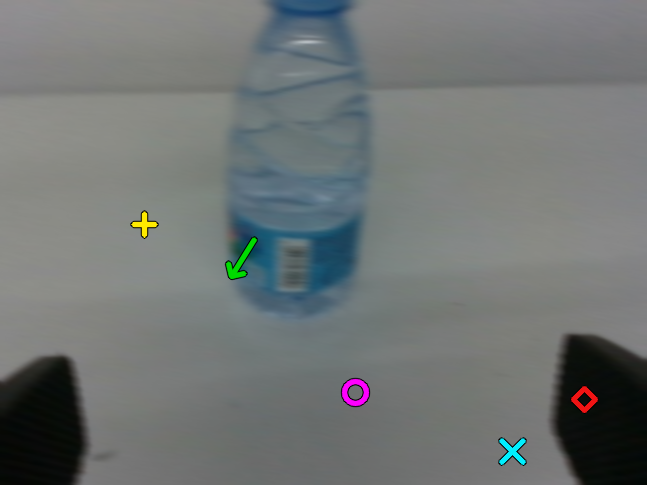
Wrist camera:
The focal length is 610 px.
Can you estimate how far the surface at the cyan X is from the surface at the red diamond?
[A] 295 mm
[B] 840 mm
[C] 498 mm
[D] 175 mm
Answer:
[D]
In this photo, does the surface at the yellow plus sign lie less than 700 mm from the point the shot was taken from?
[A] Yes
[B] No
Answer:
[A]
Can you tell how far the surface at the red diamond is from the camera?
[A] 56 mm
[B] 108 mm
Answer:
[B]
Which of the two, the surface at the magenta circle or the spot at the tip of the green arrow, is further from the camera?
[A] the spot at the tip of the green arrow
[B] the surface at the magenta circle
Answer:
[A]
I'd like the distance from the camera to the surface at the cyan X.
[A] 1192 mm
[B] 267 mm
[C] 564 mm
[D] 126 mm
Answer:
[B]
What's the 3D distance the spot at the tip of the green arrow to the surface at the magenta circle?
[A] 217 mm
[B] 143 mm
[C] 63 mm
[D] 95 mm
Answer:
[D]
